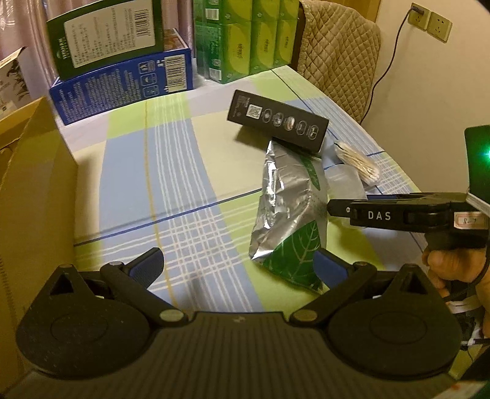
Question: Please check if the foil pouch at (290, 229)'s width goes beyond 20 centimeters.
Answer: no

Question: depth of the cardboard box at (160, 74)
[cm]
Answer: 36.1 centimeters

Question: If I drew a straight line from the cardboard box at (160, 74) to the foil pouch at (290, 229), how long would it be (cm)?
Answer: 35.4 centimeters

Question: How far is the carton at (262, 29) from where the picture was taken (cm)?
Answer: 39.8 centimeters

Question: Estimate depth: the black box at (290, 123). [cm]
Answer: 26.5 centimeters

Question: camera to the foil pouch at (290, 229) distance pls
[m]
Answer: 0.199 meters

